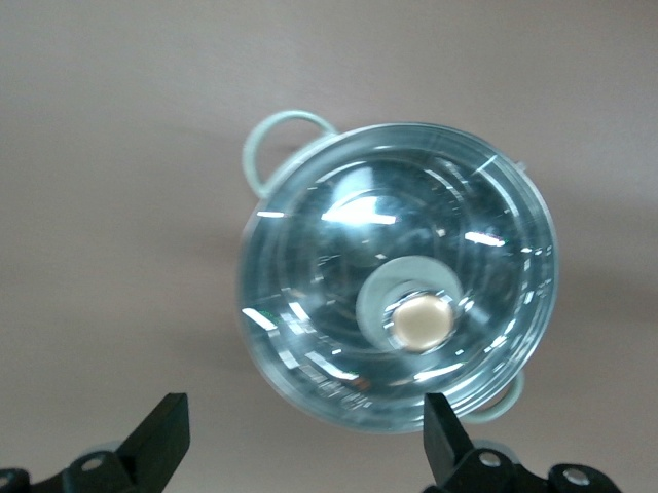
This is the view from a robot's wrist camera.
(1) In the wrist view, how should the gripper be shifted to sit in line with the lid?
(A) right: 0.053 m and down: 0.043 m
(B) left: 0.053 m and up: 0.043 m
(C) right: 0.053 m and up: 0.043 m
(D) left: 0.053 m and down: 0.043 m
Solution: C
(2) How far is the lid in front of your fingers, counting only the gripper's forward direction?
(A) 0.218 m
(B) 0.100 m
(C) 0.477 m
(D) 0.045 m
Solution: B
